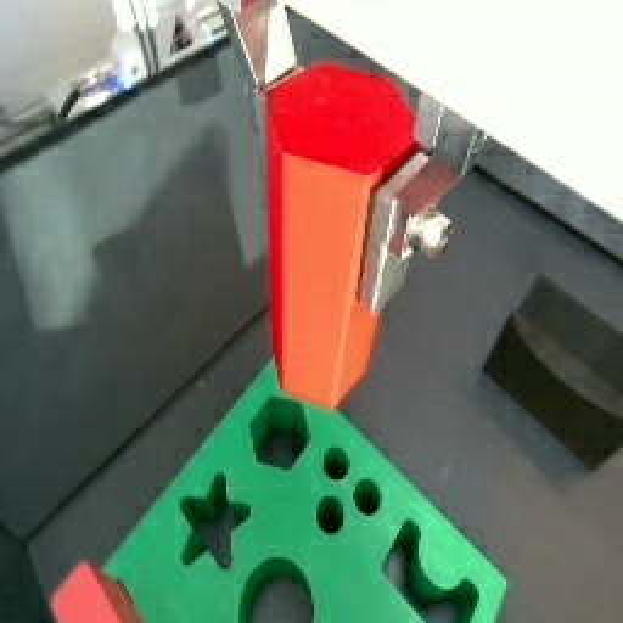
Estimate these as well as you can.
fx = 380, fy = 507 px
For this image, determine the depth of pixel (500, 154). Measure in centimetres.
54.5 centimetres
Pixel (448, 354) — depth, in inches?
16.6 inches
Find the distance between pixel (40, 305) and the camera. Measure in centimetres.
33.5 centimetres
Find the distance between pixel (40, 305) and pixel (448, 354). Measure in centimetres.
40.6 centimetres
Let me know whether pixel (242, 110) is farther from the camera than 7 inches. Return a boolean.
true
